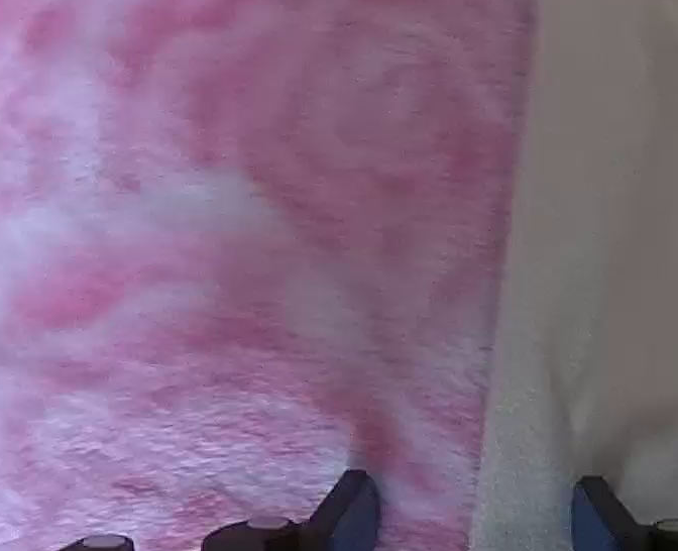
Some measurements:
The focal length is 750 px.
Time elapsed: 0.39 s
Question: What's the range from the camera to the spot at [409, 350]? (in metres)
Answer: 0.17

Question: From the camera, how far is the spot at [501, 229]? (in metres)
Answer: 0.18

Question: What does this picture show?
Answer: A fluffy pink and white fabric lies beside a plain beige fabric-like surface, with dark gripper parts visible along the bottom edge.

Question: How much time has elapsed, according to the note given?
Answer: 0.39 s

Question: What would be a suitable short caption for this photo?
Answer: Gripper fingers above a fuzzy pink-and-white fabric next to a beige surface.

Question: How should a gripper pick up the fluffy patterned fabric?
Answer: Pinch a fold or edge of it gently and lift slowly so the pile isn't snagged.

